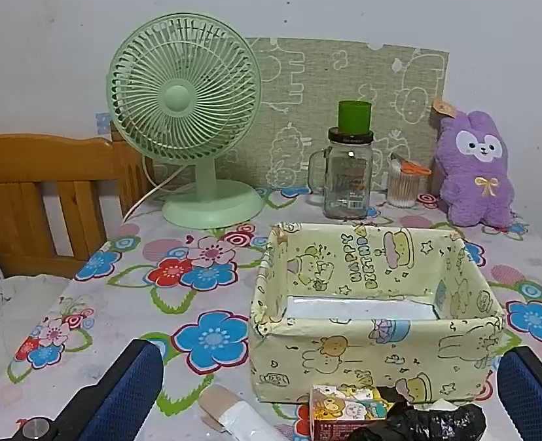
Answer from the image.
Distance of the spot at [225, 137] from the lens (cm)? around 55.9cm
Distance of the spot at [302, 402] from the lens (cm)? around 31.7cm
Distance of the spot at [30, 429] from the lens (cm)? around 6.7cm
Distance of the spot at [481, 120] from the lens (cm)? around 66.2cm
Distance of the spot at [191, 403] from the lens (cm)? around 32.8cm
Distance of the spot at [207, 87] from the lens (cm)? around 50.2cm
